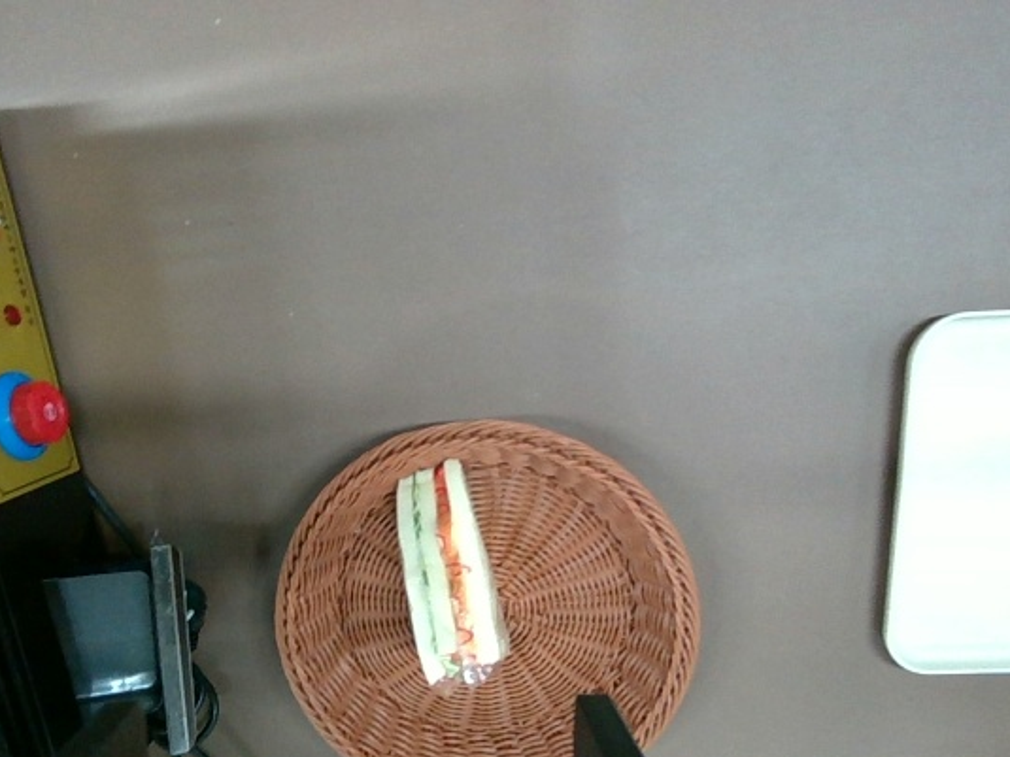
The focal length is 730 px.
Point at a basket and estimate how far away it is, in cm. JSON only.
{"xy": [591, 567], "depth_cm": 53.5}
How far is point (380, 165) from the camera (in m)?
0.496
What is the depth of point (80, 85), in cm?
49.7
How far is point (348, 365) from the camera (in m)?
0.527
